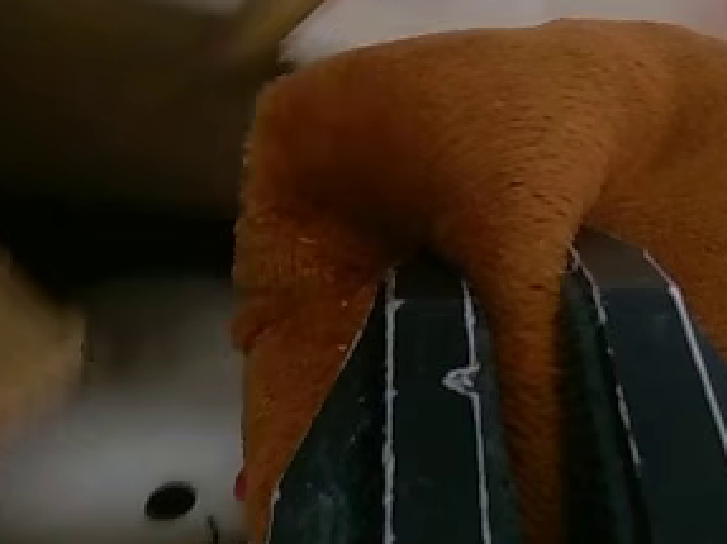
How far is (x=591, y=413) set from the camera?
7.0 centimetres

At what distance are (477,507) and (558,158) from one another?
39mm

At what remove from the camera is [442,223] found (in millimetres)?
90

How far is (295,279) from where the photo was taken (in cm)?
10.5

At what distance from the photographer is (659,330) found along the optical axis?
0.243 feet

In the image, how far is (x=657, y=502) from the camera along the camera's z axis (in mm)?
62

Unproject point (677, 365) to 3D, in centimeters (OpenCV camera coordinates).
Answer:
(2.2, 0.6, 7.0)

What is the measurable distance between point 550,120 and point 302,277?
1.18 inches

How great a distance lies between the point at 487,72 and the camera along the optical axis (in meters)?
0.097

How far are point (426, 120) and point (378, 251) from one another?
0.014 meters

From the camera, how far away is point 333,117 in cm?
10.3

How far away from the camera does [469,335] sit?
0.075m

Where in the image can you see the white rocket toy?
[127,489]

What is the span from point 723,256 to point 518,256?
0.030 metres

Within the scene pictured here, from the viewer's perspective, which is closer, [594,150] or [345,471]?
[345,471]

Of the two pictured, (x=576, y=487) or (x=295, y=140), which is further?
(x=295, y=140)

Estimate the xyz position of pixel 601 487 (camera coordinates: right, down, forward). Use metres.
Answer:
(0.015, 0.014, 0.066)
